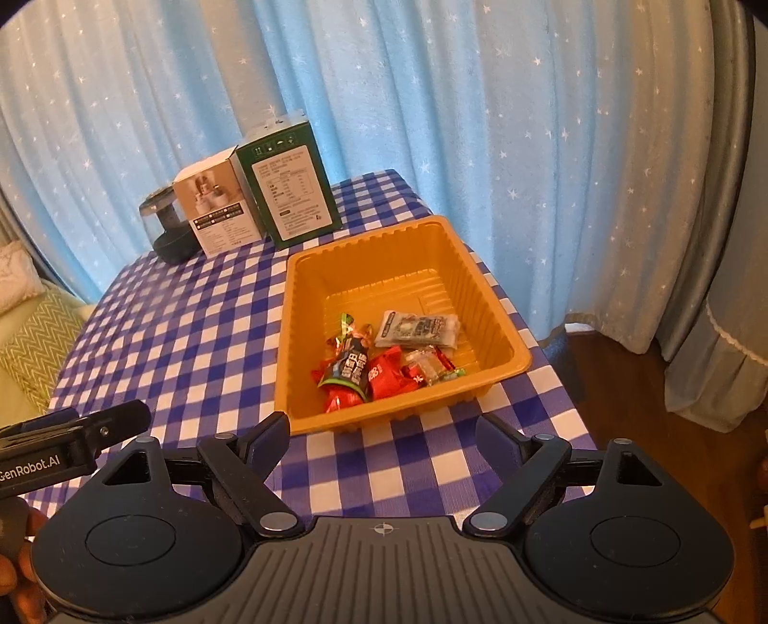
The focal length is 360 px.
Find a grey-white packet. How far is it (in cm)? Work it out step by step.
Position in the image: (416, 329)
Edge pixels: (379, 328), (459, 330)
Size in pixels = √((459 - 379)² + (330 - 328)²) = 80 px
True size ≈ 8.7 cm
Distance from the camera = focal length · true size / size in pixels = 360 · 8.7 / 80 = 39.1 cm
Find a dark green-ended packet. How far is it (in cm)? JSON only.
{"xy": [351, 367], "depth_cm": 35.2}
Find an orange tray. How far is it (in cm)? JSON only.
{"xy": [384, 262], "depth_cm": 47.3}
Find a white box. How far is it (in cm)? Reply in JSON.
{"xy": [216, 211], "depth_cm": 62.0}
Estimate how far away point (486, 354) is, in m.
0.336
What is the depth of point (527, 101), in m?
0.651
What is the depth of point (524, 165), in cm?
77.3
